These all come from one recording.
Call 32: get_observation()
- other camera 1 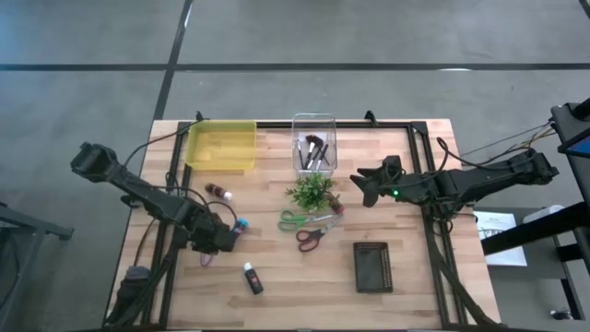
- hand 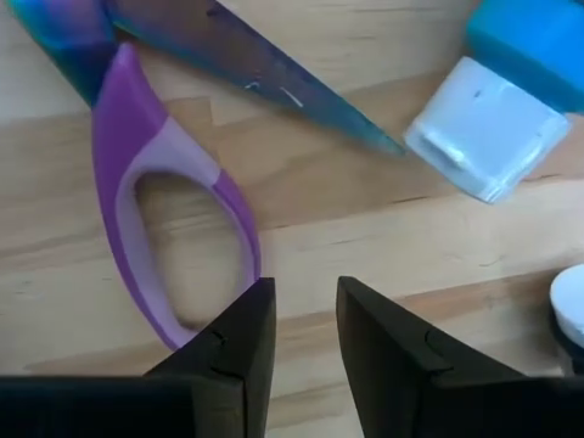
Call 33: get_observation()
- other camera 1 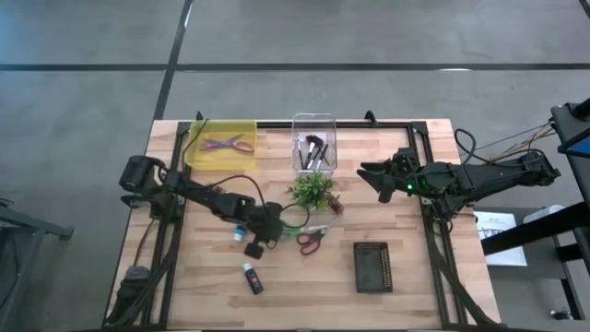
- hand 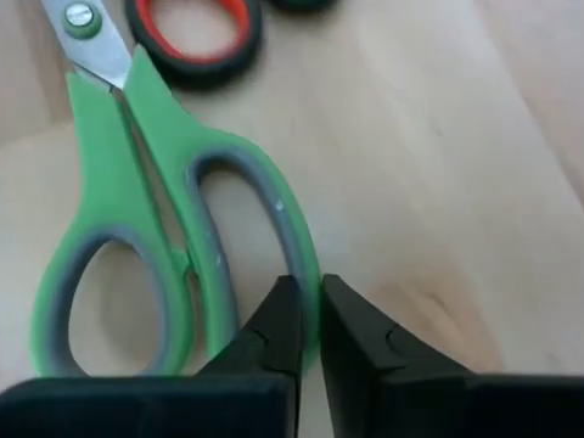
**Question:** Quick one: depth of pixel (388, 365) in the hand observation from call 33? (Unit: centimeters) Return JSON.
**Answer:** {"estimate_cm": 6.1}

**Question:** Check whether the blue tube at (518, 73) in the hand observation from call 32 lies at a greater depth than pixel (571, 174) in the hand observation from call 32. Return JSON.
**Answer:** {"estimate": false}

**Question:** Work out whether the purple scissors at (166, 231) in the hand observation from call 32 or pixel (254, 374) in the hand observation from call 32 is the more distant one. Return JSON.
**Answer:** {"estimate": "purple scissors at (166, 231) in the hand observation from call 32"}

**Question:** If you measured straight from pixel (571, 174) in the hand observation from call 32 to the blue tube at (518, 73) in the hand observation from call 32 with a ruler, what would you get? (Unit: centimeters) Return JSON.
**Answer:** {"estimate_cm": 7.5}

